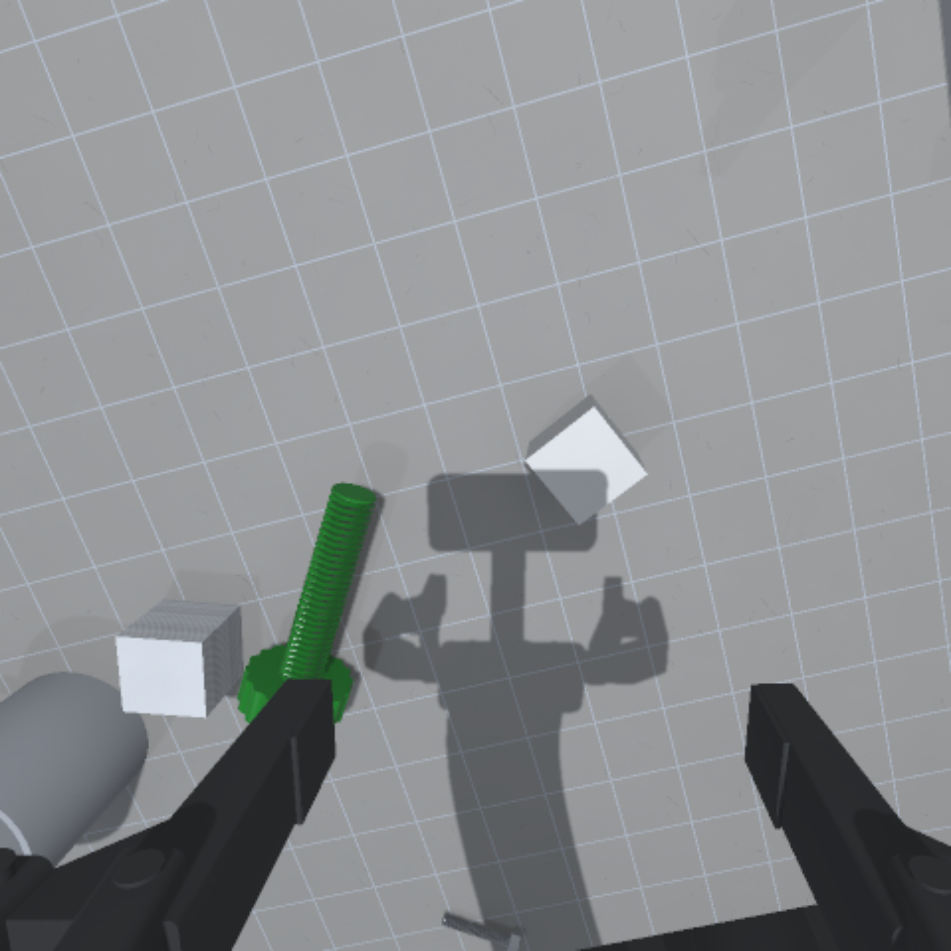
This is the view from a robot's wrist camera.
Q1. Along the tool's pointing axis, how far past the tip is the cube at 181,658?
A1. 17.5 cm.

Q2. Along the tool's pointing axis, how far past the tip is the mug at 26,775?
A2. 15.2 cm.

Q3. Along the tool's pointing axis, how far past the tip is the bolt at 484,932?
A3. 21.0 cm.

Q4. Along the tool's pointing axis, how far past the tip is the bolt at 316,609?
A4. 17.9 cm.

